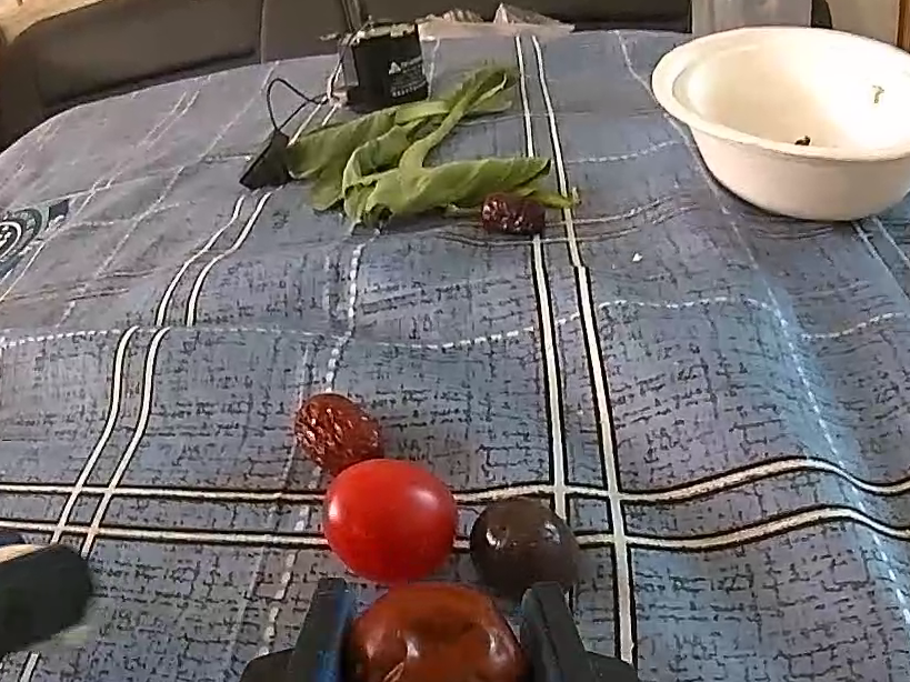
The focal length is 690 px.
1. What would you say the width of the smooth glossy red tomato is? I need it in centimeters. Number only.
3.1
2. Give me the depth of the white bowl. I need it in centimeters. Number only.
29.2
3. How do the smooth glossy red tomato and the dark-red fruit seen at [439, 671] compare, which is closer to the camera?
dark-red fruit
